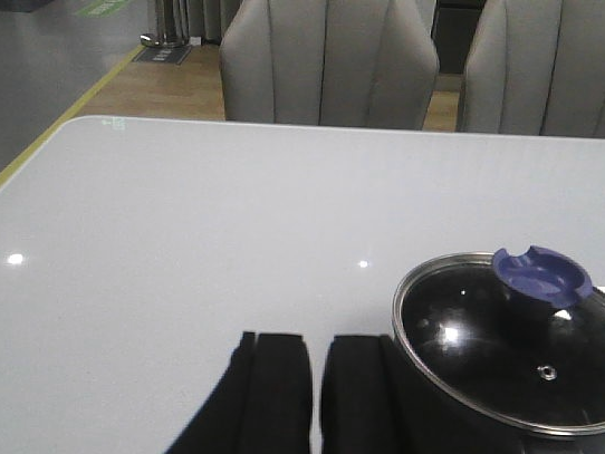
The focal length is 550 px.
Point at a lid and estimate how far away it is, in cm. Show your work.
Pixel: (573, 370)
Edge pixels: (467, 404), (589, 278)
Size in the image = √((589 - 467)² + (404 - 278)²) = 175 px
Real size ≈ 11.1 cm
Distance from the camera = focal length · real size / size in the image = 550 · 11.1 / 175 = 34.9 cm
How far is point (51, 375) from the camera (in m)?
0.427
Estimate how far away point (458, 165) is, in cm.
77.3
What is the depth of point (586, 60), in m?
1.241
